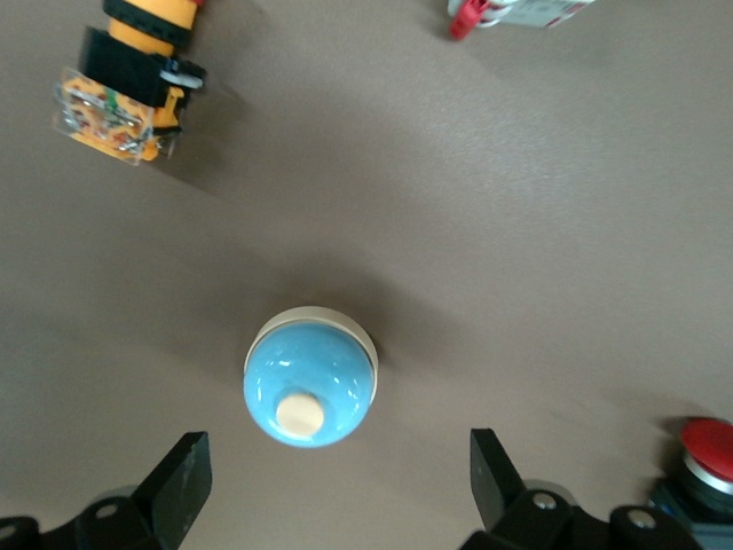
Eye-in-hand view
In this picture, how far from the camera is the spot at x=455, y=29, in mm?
I'd say 164 mm.
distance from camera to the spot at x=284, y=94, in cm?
Somewhere near 18.3 cm.
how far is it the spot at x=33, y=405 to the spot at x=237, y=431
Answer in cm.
Roughly 10.7 cm in a straight line.
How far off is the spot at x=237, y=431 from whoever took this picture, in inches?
Somewhere near 9.1 in.
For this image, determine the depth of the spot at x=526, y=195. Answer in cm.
Close to 19.2 cm.
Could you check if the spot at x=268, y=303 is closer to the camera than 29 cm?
Yep
